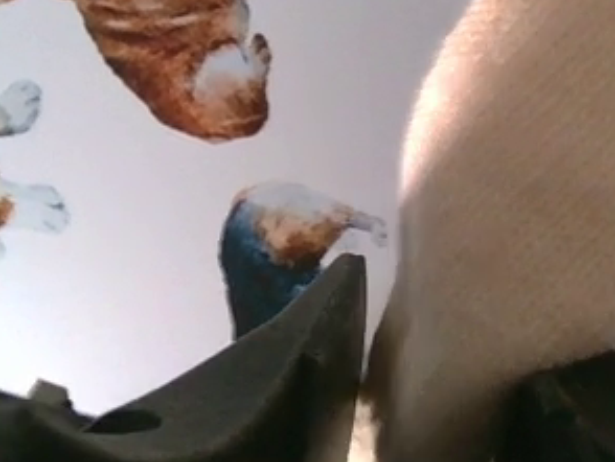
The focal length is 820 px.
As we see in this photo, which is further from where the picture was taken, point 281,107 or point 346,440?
point 281,107

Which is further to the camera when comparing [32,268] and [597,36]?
[32,268]

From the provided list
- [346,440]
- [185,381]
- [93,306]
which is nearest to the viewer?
[185,381]

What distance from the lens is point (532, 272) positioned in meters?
0.103

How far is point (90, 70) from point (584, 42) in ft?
2.714

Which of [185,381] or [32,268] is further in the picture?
[32,268]

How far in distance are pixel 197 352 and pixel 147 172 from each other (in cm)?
18.9

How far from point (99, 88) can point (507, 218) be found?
0.817m

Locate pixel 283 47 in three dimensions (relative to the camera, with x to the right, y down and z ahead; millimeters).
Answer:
(-25, -199, 886)

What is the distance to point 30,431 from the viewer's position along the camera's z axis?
37mm

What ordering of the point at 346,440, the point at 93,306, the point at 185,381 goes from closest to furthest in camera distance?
the point at 185,381, the point at 346,440, the point at 93,306

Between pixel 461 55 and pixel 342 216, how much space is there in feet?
2.524

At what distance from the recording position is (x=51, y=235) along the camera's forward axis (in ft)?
2.823

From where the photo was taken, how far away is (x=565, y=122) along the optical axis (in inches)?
3.98

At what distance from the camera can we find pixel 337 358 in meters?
0.108

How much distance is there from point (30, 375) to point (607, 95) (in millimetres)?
823

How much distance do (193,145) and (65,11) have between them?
19.1 cm

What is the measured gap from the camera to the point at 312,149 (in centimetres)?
87.9

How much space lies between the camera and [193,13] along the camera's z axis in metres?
0.883

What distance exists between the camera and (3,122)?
2.842 ft

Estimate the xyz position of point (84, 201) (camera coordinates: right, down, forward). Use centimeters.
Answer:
(-21.9, -3.1, 86.4)

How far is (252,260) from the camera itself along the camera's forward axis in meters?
0.867

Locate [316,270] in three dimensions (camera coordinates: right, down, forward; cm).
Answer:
(1.2, 4.0, 86.9)
